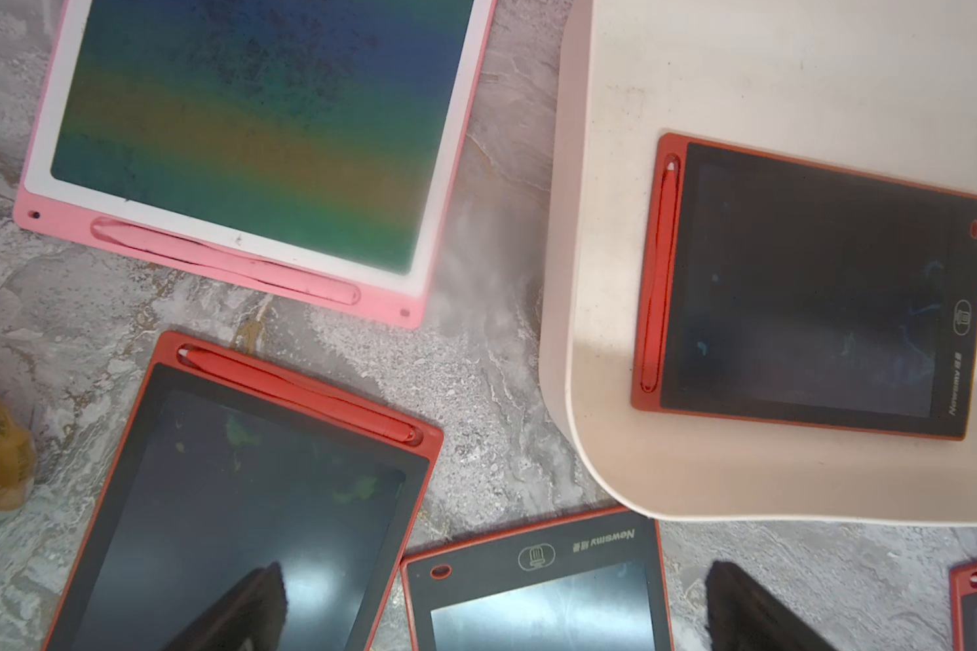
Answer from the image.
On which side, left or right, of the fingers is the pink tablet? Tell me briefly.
From what I can see, left.

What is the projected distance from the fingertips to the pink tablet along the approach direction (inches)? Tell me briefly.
About 7.0 inches, forward only.

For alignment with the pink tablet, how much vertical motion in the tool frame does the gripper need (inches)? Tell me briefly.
Around 3.3 inches up, I think.

